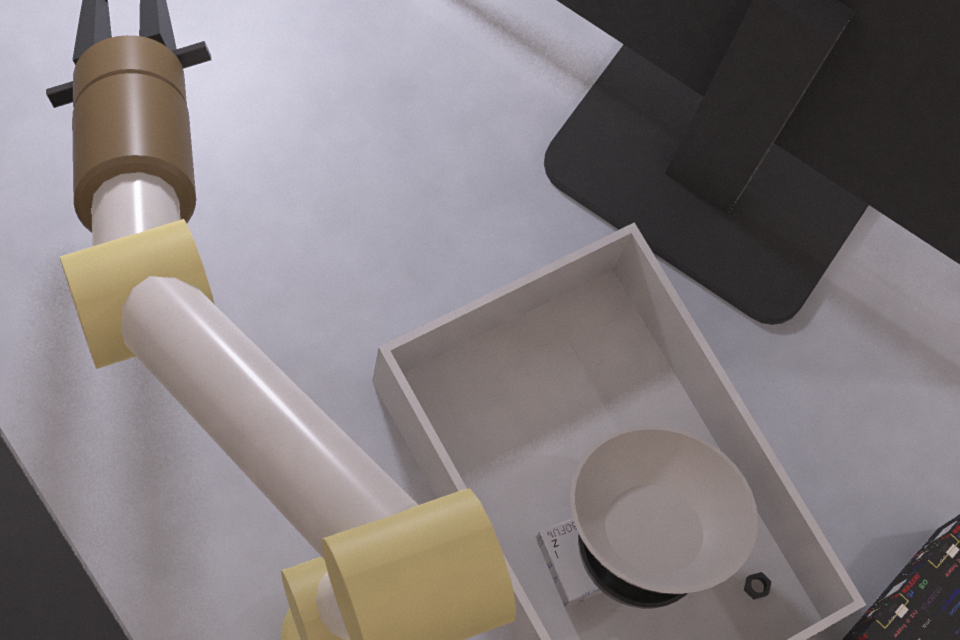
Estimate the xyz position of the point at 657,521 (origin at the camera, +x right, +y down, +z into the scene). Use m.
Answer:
(0.118, 0.133, 1.214)

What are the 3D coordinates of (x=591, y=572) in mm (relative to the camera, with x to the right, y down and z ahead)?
(72, 164, 1188)

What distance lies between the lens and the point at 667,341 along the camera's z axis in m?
1.292

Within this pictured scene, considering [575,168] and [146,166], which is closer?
[146,166]

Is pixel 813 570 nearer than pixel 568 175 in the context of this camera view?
Yes

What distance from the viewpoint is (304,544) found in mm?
1240

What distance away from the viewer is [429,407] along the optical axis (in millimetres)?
1279

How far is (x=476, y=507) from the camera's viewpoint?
2.566 ft

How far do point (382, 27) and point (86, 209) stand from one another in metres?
0.428

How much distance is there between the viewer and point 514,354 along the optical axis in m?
1.299

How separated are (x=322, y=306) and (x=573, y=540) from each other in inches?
9.59

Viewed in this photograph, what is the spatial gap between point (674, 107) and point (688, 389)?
8.70 inches

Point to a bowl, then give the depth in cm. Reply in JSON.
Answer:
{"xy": [663, 509], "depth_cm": 122.0}

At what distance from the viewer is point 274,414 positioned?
0.849 metres

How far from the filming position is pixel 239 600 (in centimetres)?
122.3

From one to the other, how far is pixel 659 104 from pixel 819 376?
9.26 inches

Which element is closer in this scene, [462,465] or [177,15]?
[462,465]

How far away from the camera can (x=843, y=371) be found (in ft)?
4.350
